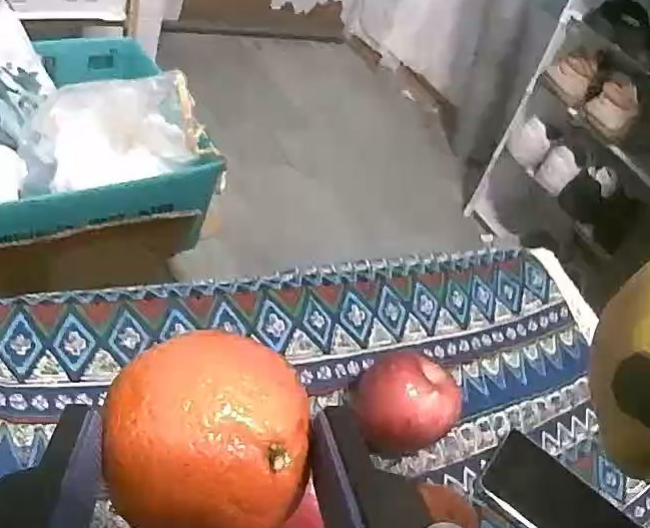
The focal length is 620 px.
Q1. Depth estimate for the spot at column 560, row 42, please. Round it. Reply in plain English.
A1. The distance between the lens and the spot at column 560, row 42 is 112 centimeters.

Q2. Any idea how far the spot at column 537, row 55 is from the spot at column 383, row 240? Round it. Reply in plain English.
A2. The direct distance between the spot at column 537, row 55 and the spot at column 383, row 240 works out to 66 centimeters.

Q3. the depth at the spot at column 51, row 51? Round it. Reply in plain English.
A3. The spot at column 51, row 51 sits 65 centimeters from the camera.

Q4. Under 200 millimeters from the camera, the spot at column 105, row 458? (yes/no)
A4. yes

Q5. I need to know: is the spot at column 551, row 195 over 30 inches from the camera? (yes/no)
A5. yes

